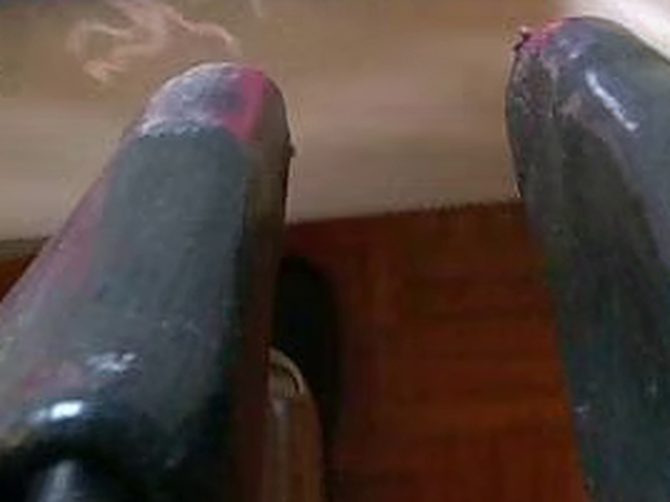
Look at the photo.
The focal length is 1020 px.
Q: Nearer to camera: the spot at (346, 3), or the spot at (231, 181)?
A: the spot at (231, 181)
Q: Checking: how far is the spot at (51, 73) from the spot at (231, 181)?
A: ~16.8 cm
Q: Distance of the spot at (101, 83) from the lens?
A: ~22.7 cm
Q: Say the depth of the spot at (51, 73).
A: ~22.6 cm
